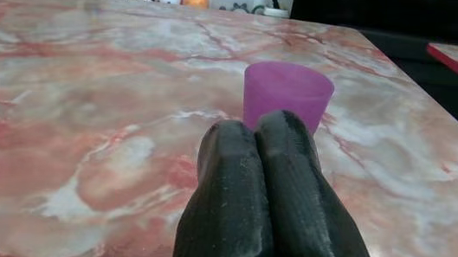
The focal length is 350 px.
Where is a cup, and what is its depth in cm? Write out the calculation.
Location: (276, 85)
Edge pixels: (244, 93), (328, 100)
Apparent size = sqrt((328 - 244)^2 + (100 - 93)^2) = 84 px
Physical size ≈ 6.8 cm
Depth = focal length * physical size / apparent size = 350 * 6.8 / 84 = 28.3 cm
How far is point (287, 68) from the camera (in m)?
0.31
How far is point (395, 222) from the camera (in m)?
0.28
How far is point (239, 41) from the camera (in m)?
0.64
